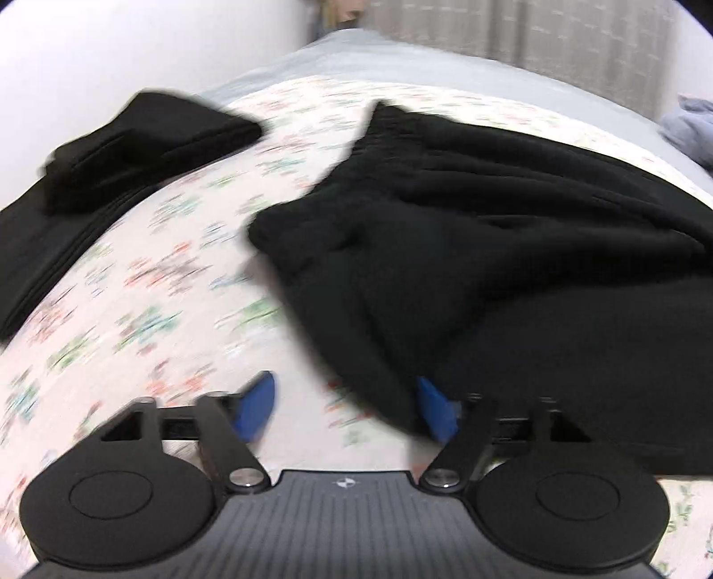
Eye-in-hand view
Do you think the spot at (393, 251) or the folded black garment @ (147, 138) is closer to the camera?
the spot at (393, 251)
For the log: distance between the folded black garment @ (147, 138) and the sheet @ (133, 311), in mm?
172 millimetres
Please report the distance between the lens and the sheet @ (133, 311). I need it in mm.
171 millimetres
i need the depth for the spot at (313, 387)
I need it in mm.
145 millimetres
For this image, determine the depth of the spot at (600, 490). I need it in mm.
46 millimetres
